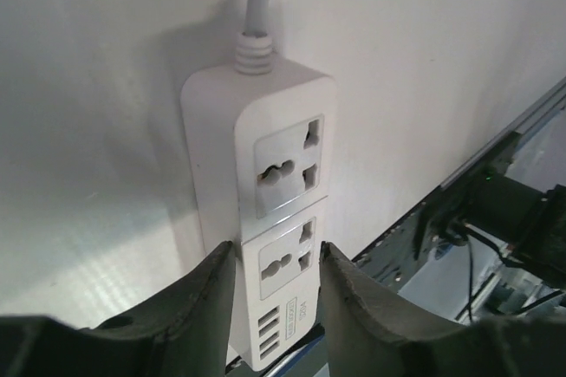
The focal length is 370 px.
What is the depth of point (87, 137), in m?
0.114
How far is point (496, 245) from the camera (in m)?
0.413
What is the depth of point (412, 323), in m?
0.068
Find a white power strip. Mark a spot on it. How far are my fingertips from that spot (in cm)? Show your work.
Where the fingertips would meet: at (277, 247), depth ≈ 14.9 cm
White power strip: at (259, 117), depth ≈ 11.5 cm
Ahead = object depth - fingertip depth = 11.5 - 14.9 = -3.4 cm
Right of the fingertips ≈ -0.5 cm
Down from the fingertips ≈ -4.4 cm
Total distance = sqrt(ahead^2 + right^2 + down^2) = sqrt((-3.4)^2 + (-0.5)^2 + (-4.4)^2) = 5.6 cm
